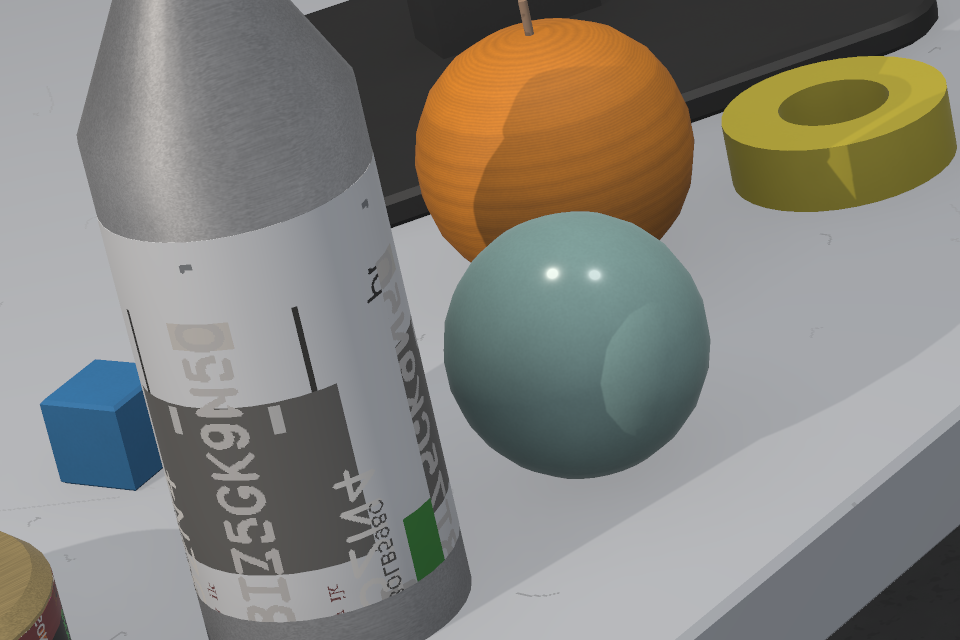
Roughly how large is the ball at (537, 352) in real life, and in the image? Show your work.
Actual size: about 6.6 cm
Edge pixels: (446, 371), (706, 319)
Apparent size = sqrt((706 - 446)^2 + (371 - 319)^2) = 265 px
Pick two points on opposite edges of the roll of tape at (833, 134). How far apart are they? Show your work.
Actual size: about 6.4 cm
Edge pixels: (727, 154), (951, 113)
Apparent size = sqrt((951 - 727)^2 + (154 - 113)^2) = 228 px
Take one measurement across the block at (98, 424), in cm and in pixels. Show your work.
Actual size: about 3.4 cm
Edge pixels: (83, 368), (115, 488)
Apparent size = sqrt((115 - 83)^2 + (488 - 368)^2) = 124 px
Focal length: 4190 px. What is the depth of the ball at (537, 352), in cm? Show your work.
Depth = focal length * actual size / apparent size = 4190 * 6.6 / 265 = 104.4 cm
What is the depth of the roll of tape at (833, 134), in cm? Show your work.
Depth = focal length * actual size / apparent size = 4190 * 6.4 / 228 = 117.6 cm
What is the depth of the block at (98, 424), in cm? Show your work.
Depth = focal length * actual size / apparent size = 4190 * 3.4 / 124 = 114.9 cm
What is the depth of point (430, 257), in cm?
120.0
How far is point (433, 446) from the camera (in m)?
0.994
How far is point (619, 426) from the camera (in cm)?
102.3
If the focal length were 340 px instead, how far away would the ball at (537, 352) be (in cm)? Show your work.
Depth = focal length * actual size / apparent size = 340 * 6.6 / 265 = 8.5 cm
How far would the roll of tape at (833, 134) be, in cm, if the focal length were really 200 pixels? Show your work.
Depth = focal length * actual size / apparent size = 200 * 6.4 / 228 = 5.6 cm
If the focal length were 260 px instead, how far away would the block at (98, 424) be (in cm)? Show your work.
Depth = focal length * actual size / apparent size = 260 * 3.4 / 124 = 7.1 cm
